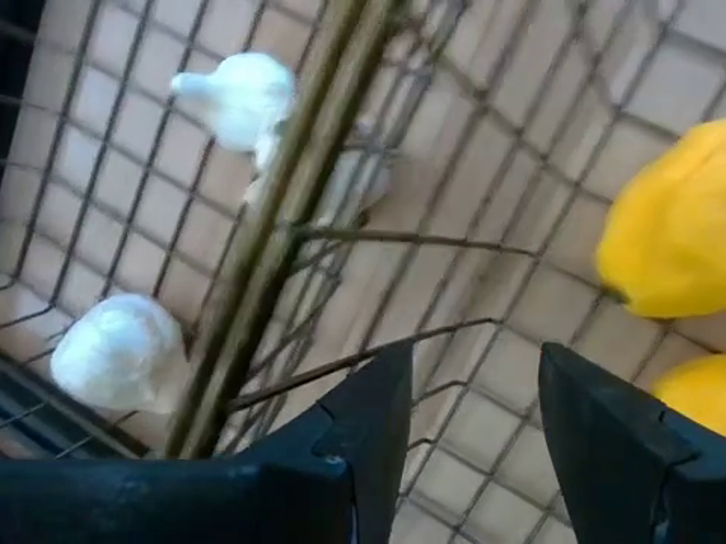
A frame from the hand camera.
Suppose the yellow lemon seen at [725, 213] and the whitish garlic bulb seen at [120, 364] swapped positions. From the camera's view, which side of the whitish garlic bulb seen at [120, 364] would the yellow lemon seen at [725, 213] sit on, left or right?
left

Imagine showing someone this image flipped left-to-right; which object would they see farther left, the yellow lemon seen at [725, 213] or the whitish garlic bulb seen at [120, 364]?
the yellow lemon

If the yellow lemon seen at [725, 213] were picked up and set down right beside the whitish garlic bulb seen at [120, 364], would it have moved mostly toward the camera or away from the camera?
away from the camera

